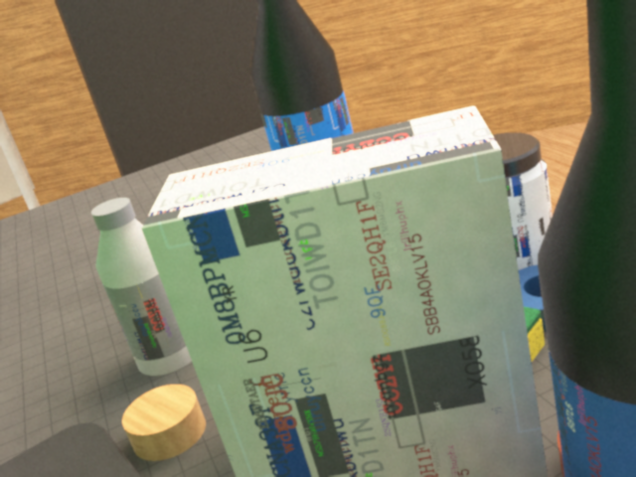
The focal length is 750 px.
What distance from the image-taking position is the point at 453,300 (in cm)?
33.0

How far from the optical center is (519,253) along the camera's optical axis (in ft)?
1.91

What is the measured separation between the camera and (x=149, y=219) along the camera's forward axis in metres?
0.32

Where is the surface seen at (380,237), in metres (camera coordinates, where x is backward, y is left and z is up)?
(-0.317, -0.026, 0.001)

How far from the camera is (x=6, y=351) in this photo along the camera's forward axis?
2.320 ft

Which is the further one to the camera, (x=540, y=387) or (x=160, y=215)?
(x=540, y=387)

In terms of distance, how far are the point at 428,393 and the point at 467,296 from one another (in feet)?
0.18

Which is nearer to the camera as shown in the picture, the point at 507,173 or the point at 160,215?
the point at 160,215

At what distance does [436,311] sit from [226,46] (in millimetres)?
1467

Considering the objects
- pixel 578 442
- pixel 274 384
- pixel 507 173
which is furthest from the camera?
pixel 507 173

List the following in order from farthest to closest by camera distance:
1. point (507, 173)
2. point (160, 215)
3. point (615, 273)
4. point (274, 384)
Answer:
point (507, 173)
point (274, 384)
point (160, 215)
point (615, 273)

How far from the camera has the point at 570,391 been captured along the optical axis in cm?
26.3

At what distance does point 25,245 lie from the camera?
37.29 inches

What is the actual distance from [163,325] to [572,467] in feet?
1.23

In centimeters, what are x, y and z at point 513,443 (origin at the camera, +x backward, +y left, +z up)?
(-36.5, -9.4, -9.9)

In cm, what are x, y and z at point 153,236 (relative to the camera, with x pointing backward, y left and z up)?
(-31.8, 6.9, 0.1)

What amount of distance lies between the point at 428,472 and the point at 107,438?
0.847 feet

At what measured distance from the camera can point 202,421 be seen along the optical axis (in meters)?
0.53

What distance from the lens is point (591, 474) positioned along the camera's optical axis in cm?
27.3

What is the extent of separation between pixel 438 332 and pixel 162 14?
144.5 cm

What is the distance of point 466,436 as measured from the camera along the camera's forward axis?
363mm

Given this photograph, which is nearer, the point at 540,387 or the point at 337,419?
the point at 337,419

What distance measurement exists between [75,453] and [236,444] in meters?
0.21
